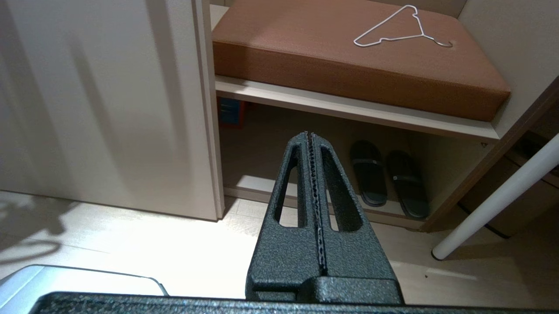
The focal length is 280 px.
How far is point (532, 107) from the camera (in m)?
0.561
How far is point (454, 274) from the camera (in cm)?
83.2
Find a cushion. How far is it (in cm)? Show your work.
Position in the image: (284, 45)
Opposite edges: (218, 24), (498, 73)
Span in pixels = √((498 − 218)² + (73 − 24)²) = 284 px
Real span ≈ 65.5 cm
Distance = focal length × real span / span in pixels = 280 × 65.5 / 284 = 64.6 cm
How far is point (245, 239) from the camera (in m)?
0.849
